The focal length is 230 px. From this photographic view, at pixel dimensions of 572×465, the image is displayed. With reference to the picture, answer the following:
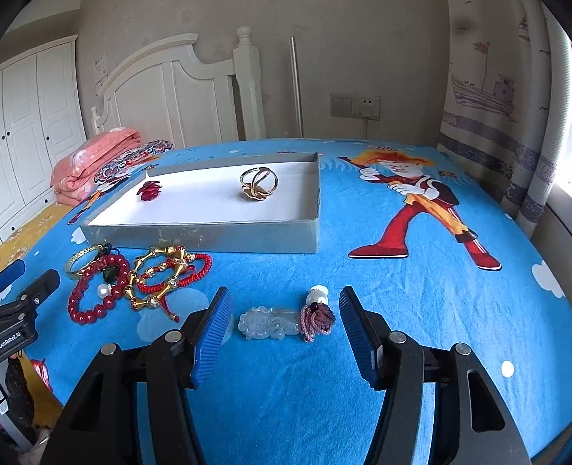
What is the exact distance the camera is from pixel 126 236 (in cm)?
20.5

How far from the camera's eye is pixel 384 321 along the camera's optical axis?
0.084 m

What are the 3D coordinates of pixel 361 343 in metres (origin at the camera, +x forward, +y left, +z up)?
(0.080, -0.030, -0.043)

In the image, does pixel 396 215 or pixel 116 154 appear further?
pixel 116 154

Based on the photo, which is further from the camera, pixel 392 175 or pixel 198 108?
pixel 198 108

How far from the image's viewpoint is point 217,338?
0.299 ft

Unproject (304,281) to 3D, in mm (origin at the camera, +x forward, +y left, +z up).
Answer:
(164, -14, -36)

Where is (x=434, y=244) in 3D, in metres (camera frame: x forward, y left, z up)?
(0.181, -0.137, -0.011)

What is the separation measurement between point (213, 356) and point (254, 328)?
0.045 meters

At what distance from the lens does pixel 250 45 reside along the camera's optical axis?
0.645m

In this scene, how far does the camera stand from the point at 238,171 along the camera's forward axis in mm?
327

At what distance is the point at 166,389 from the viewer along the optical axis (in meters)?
0.048

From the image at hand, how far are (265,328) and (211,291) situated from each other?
2.29 inches

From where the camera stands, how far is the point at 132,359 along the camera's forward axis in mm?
63

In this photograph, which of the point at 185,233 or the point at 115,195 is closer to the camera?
the point at 185,233

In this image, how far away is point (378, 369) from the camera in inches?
2.51

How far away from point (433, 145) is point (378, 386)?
853mm

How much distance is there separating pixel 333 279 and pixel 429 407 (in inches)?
4.38

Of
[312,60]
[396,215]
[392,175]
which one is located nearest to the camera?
[396,215]

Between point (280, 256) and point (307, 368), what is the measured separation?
0.320 feet

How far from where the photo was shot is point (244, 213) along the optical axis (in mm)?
245

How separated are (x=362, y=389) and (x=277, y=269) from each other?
10.8cm

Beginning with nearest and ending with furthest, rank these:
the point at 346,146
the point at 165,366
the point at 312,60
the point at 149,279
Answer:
the point at 165,366, the point at 149,279, the point at 346,146, the point at 312,60
